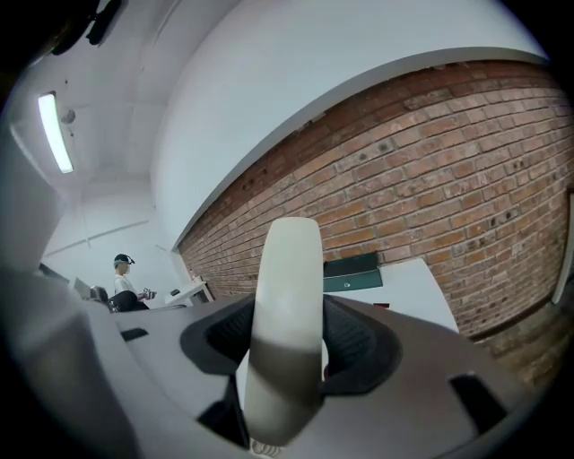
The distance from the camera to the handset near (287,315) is 0.080 m.
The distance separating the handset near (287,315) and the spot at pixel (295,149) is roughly 0.656 m.
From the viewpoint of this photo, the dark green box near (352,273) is 0.449 m away.
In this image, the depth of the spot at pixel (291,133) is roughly 0.563 m.
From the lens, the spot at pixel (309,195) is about 0.605 m away.
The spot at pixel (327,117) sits 0.465 m from the camera.
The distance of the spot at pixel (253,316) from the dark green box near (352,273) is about 0.454 m.
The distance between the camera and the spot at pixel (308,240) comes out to 0.108 m.
